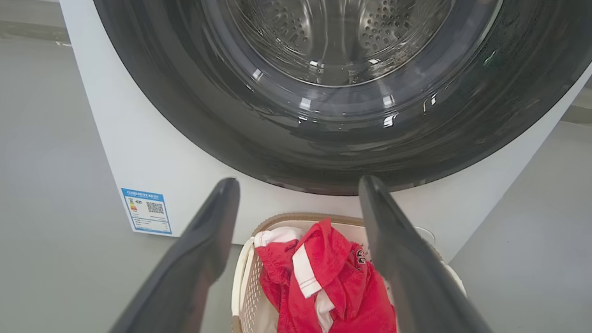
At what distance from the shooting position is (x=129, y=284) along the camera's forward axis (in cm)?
54.6

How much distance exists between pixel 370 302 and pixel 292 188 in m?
0.20

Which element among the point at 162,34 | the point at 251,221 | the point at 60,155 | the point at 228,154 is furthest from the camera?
the point at 60,155

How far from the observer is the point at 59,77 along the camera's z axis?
0.96 meters

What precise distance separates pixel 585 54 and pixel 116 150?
0.58m

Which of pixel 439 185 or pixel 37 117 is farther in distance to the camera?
pixel 37 117

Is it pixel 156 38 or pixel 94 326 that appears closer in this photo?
pixel 156 38

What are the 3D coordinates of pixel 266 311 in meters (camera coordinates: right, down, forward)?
(-0.042, 0.211, 0.475)

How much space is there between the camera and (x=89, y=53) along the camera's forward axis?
1.164 feet

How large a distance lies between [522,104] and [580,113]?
1176 millimetres

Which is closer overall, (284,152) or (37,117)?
(284,152)

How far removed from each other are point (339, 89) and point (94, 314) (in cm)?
51.3

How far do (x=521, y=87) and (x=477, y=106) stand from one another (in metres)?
0.04

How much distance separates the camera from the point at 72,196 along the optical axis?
664mm

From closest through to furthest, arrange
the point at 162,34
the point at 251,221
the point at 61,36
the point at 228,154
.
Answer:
the point at 162,34 < the point at 228,154 < the point at 251,221 < the point at 61,36

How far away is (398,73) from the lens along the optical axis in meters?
0.37

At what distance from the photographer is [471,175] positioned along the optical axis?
440 mm

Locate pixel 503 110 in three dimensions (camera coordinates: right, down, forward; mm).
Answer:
(227, -61, 330)

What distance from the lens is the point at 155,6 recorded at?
0.967 feet

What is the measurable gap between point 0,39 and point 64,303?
111.1cm

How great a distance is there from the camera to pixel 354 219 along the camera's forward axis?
515 millimetres

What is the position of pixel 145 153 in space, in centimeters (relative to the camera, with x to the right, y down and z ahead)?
(-22.4, -1.9, 46.1)

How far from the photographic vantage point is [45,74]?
94.3cm
